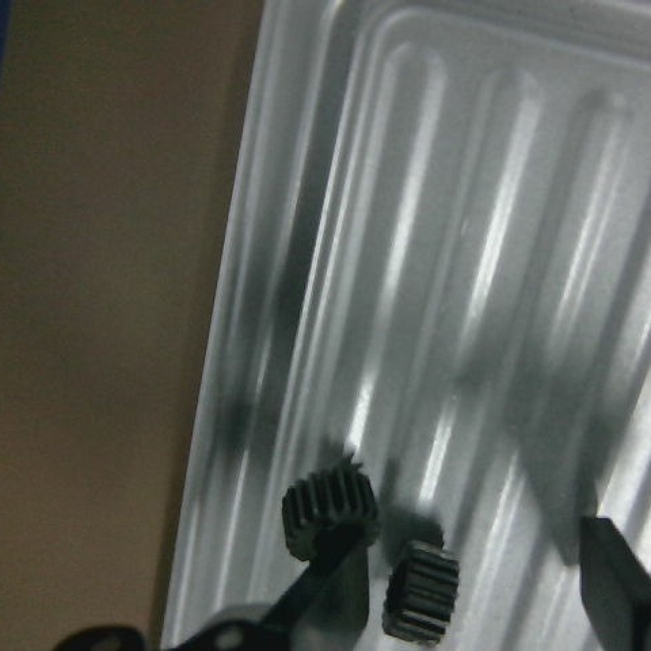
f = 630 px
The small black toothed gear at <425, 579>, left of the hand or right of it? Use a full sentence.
Measured against the claw, the small black toothed gear at <425, 579> lies left.
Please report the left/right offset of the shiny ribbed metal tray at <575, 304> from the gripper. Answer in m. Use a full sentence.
With respect to the gripper tips, the lateral displacement of the shiny ribbed metal tray at <575, 304> is 0.022 metres right.
